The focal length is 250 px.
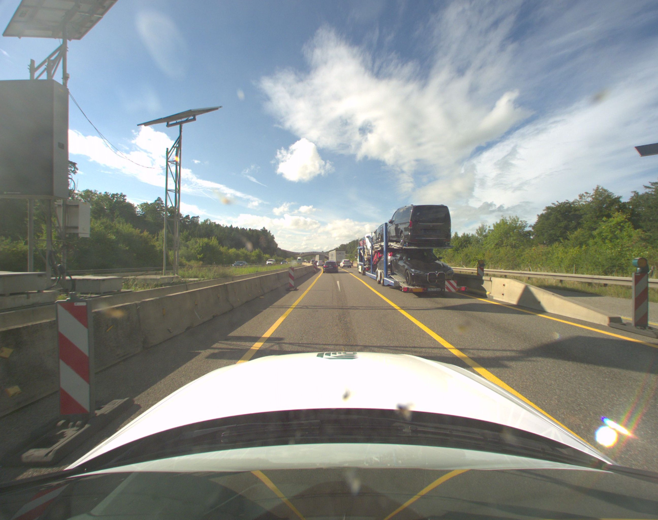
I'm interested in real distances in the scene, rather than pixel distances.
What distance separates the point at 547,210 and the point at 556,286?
8299 cm

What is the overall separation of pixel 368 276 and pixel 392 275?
945 cm

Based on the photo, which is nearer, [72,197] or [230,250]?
[72,197]

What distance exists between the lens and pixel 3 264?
1951 centimetres

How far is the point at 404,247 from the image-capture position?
1044 cm

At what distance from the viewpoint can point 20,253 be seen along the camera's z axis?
2058 centimetres

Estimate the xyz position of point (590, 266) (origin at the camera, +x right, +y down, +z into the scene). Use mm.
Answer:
(20383, 646, 19503)

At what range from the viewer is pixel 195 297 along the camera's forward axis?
20.0 feet

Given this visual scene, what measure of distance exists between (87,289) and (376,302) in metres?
7.88

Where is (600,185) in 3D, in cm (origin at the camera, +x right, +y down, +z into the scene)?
(6770, -1817, 6248)

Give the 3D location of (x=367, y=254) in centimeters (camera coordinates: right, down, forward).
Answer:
(307, -36, 2207)

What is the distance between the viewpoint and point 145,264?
109ft

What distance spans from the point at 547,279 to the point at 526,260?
807 inches

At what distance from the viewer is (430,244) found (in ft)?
37.3

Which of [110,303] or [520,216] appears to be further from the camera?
[520,216]

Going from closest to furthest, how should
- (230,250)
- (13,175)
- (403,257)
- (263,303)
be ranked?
(13,175)
(263,303)
(403,257)
(230,250)

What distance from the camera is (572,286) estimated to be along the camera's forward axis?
443 inches

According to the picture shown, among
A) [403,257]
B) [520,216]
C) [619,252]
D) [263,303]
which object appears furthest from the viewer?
[520,216]

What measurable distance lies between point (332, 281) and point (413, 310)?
1006cm

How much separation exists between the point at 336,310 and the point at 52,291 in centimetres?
611

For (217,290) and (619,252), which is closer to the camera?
(217,290)

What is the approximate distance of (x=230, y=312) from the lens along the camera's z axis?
7.35 meters

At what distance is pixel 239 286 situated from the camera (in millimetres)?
8865
